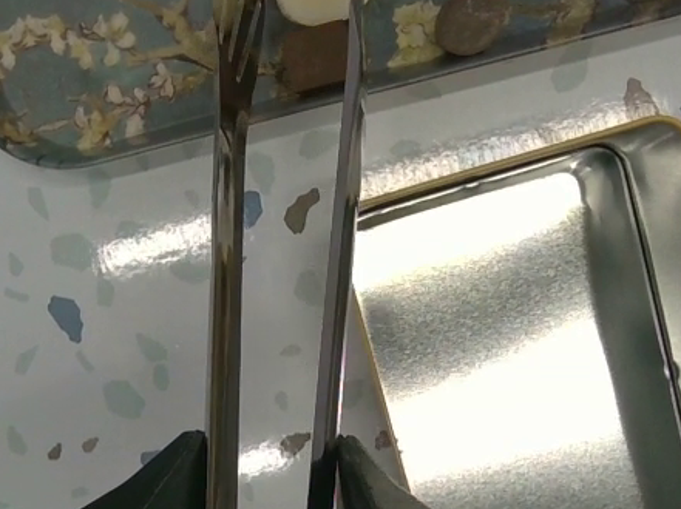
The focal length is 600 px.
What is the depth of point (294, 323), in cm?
24.8
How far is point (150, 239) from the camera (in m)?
0.25
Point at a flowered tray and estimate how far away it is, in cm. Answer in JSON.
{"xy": [82, 67], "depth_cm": 23.6}
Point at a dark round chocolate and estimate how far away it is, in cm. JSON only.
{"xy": [473, 17], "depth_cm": 20.9}
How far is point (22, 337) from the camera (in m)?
0.26
